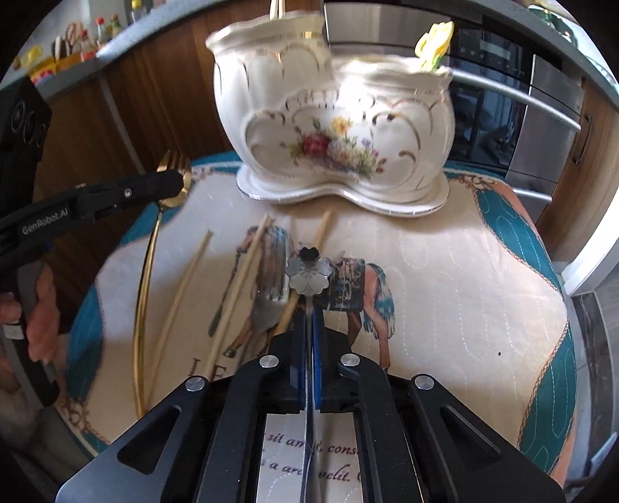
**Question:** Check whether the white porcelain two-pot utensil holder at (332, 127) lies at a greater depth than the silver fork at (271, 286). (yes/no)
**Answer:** no

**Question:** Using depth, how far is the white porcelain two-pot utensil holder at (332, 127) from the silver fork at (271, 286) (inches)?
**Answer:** approx. 4.3 inches

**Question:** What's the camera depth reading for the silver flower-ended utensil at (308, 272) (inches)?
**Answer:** approx. 5.5 inches

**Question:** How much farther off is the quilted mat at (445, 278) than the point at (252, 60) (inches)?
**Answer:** approx. 1.6 inches

